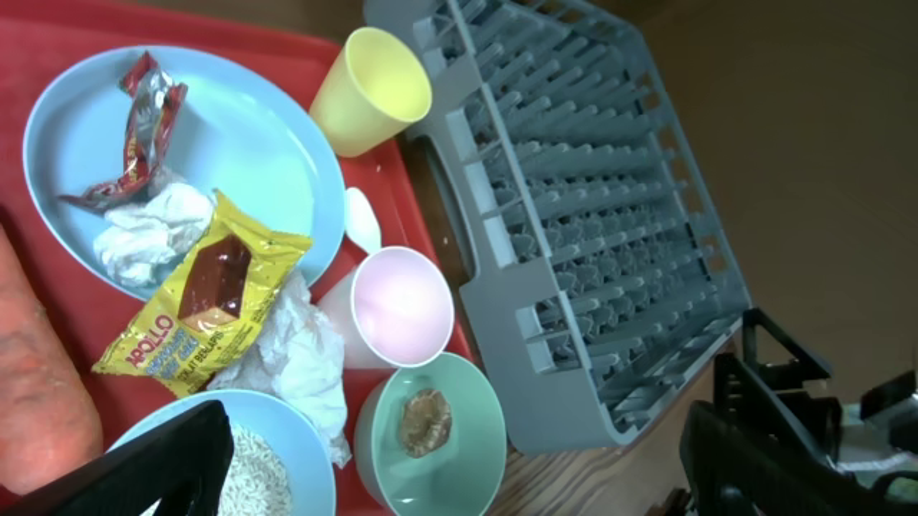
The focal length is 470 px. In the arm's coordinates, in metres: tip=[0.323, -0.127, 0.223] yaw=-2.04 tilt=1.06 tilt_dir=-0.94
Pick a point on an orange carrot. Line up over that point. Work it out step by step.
Orange carrot: at (49, 416)
Going straight down, the gripper lands at: (190, 452)
Gap right in the picture ≈ -0.066 m
Gap up in the picture ≈ 0.011 m
Picture right, in the arm's axes = (cos(yaw), sin(yaw)) = (cos(-2.04), sin(-2.04)) = (-0.452, -0.892)
Picture up, in the arm's axes = (-sin(yaw), cos(yaw)) = (0.892, -0.452)
Move = gap right * picture right + gap up * picture up = -0.066 * (-0.452, -0.892) + 0.011 * (0.892, -0.452) = (0.040, 0.054) m
Target = tip + move = (0.323, -0.127) + (0.040, 0.054) = (0.363, -0.073) m
Length of the move = sqrt(0.040^2 + 0.054^2) = 0.067 m
Already lined up (within 0.02 m)? 0.067 >= 0.02, so no
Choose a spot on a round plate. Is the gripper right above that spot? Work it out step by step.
Round plate: at (250, 149)
Going straight down, the gripper lands at: (190, 452)
Gap right in the picture ≈ -0.008 m (measured parallel to the ground, though from here the point appears right of the landing spot)
Gap up in the picture ≈ 0.204 m
Picture right, in the arm's axes = (cos(yaw), sin(yaw)) = (cos(-2.04), sin(-2.04)) = (-0.452, -0.892)
Picture up, in the arm's axes = (-sin(yaw), cos(yaw)) = (0.892, -0.452)
Move = gap right * picture right + gap up * picture up = -0.008 * (-0.452, -0.892) + 0.204 * (0.892, -0.452) = (0.186, -0.085) m
Target = tip + move = (0.323, -0.127) + (0.186, -0.085) = (0.509, -0.212) m
Length of the move = sqrt(0.186^2 + (-0.085)^2) = 0.205 m
Lined up (within 0.02 m)? 0.205 >= 0.02, so no
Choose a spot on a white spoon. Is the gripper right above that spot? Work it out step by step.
White spoon: at (362, 224)
Going straight down, the gripper lands at: (190, 452)
Gap right in the picture ≈ 0.084 m
Gap up in the picture ≈ 0.174 m
Picture right, in the arm's axes = (cos(yaw), sin(yaw)) = (cos(-2.04), sin(-2.04)) = (-0.452, -0.892)
Picture up, in the arm's axes = (-sin(yaw), cos(yaw)) = (0.892, -0.452)
Move = gap right * picture right + gap up * picture up = 0.084 * (-0.452, -0.892) + 0.174 * (0.892, -0.452) = (0.117, -0.154) m
Target = tip + move = (0.323, -0.127) + (0.117, -0.154) = (0.440, -0.281) m
Length of the move = sqrt(0.117^2 + (-0.154)^2) = 0.193 m
Lined up (within 0.02 m)? 0.193 >= 0.02, so no
